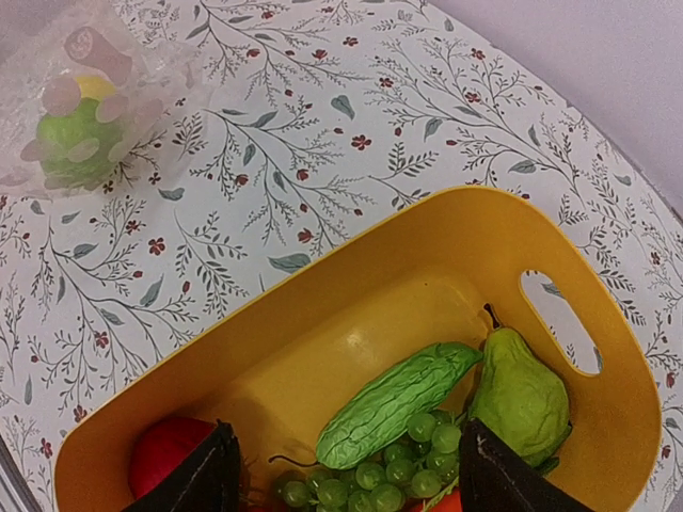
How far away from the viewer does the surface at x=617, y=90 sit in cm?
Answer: 29.1 centimeters.
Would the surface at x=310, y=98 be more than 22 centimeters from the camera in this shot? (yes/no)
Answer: Yes.
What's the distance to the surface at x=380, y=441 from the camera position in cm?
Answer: 20.2 centimeters.
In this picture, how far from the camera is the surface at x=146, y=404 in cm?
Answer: 16.8 centimeters.
